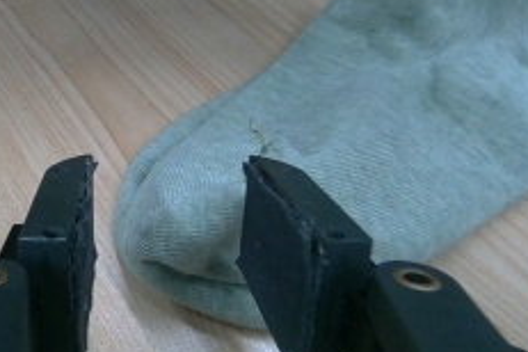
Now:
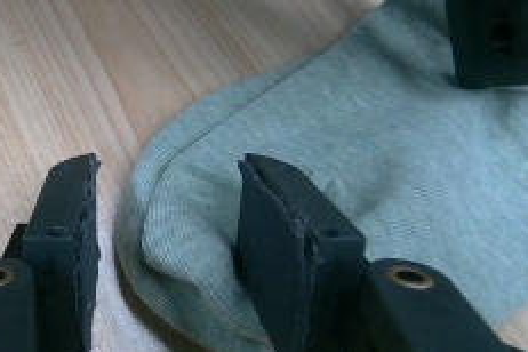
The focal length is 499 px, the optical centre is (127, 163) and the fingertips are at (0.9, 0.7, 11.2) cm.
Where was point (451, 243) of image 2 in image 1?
[390, 188]
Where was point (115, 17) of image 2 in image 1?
[98, 71]
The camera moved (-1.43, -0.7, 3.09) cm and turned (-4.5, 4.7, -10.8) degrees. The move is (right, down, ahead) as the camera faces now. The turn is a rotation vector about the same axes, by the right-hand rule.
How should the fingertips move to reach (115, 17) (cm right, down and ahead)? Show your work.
Match in image 1: (98, 71)
Lens distortion: small
Without the rotation = (98, 71) rotated by (4.5, -4.7, 10.8) degrees = (78, 21)
Parallax in x = 78 - 115 = -37 px
Pixels from centre = 78 - 127 = -49 px
Depth = (focal length * move right - pixels from centre * move ahead) / parallax = (499 * (-1.43) - (-49) * 3.09) / (-37) = (-713.57 - (-151.41)) / (-37) = -562.16 / (-37) = 15.2 cm
Right of the camera = (x - centre x) * depth / focal length = (115 - 127) * 15.2 / 499 = -0.4 cm
Down from the camera = (y - centre y) * depth / focal length = (17 - 163) * 15.2 / 499 = -4.4 cm
From the fingertips = (right, down, depth) - fingertips = (-0.4, -4.4, 15.2) - (0.9, 0.7, 11.2) = (-1.3, -5.1, 4.0) cm
Between the fingers? no
